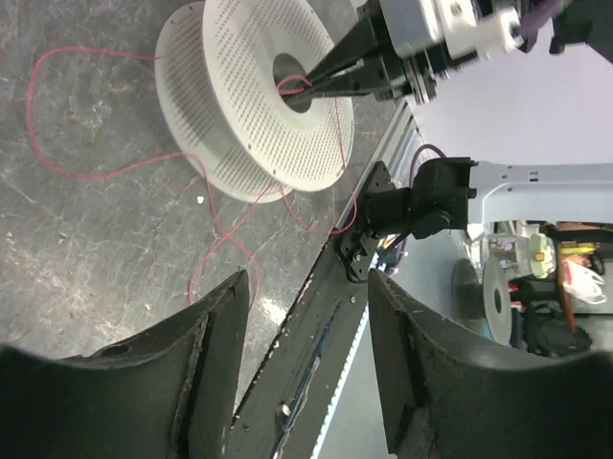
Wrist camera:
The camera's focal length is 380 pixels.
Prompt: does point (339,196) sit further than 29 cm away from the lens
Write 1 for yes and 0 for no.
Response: 1

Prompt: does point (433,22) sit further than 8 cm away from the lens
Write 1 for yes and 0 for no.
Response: 1

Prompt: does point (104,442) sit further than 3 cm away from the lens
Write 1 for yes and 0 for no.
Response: 1

